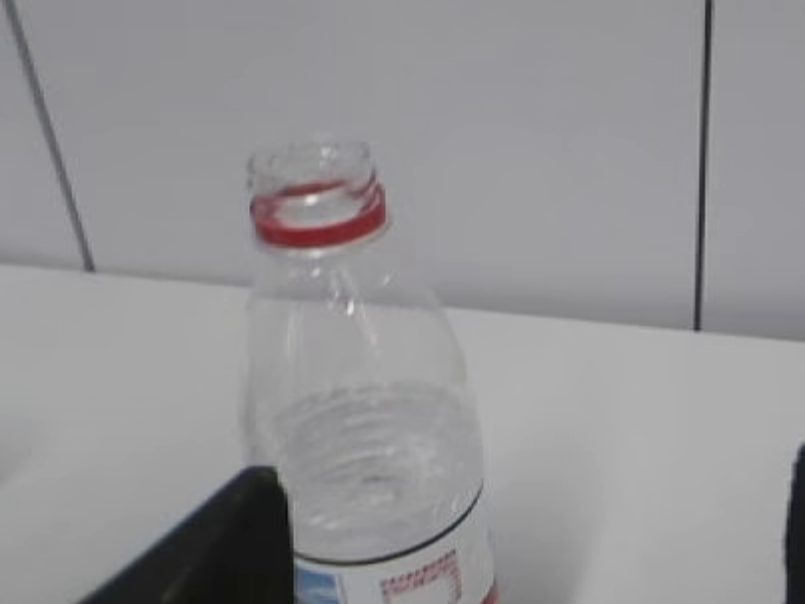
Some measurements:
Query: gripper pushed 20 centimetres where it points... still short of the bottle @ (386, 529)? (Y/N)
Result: N
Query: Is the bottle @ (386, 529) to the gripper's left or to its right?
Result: To bring the tool in line with the bottle @ (386, 529), nudge it left.
